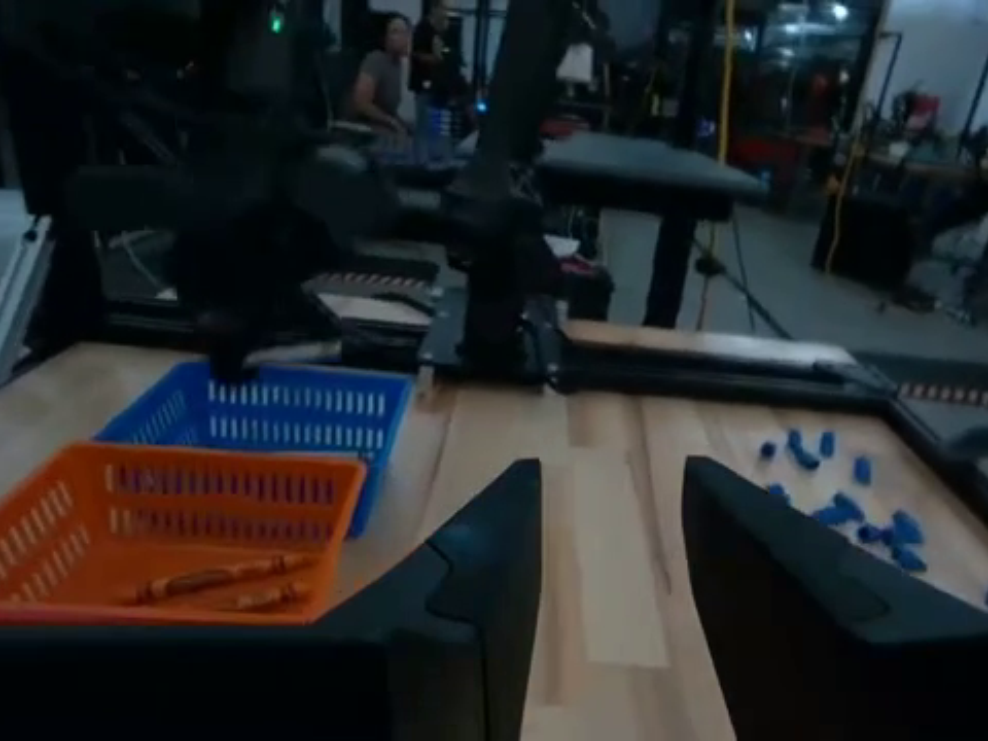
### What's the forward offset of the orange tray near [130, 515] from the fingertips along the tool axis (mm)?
approx. 202 mm

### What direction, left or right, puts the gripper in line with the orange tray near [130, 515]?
left

